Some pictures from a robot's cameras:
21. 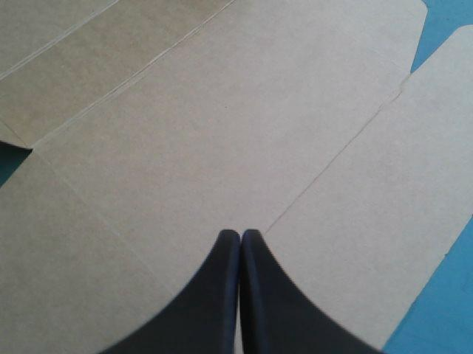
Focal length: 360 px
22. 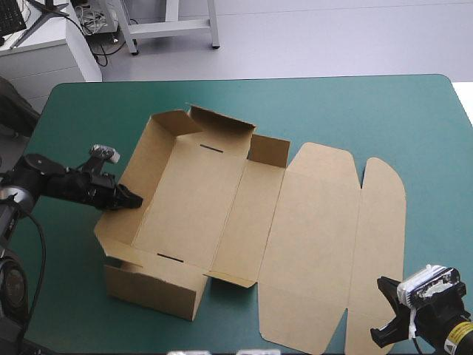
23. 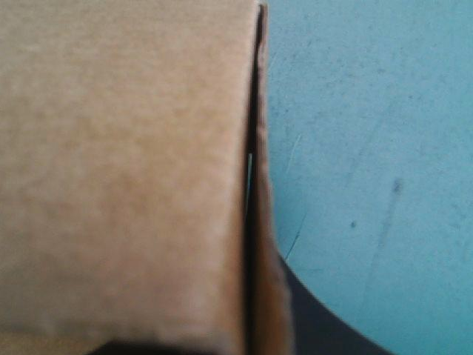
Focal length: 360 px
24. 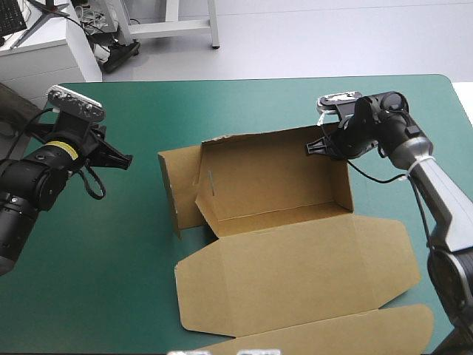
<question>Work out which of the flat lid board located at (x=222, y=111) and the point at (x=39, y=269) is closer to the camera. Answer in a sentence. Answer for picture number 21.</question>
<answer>Of the flat lid board located at (x=222, y=111) and the point at (x=39, y=269), the one in front from the camera's view is the point at (x=39, y=269).</answer>
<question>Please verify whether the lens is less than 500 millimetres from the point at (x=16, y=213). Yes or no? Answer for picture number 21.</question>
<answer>yes</answer>
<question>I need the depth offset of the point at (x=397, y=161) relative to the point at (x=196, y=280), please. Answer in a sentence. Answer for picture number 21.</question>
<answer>Seen from the camera, the point at (x=397, y=161) lies further off than the point at (x=196, y=280) by about 206 millimetres.</answer>
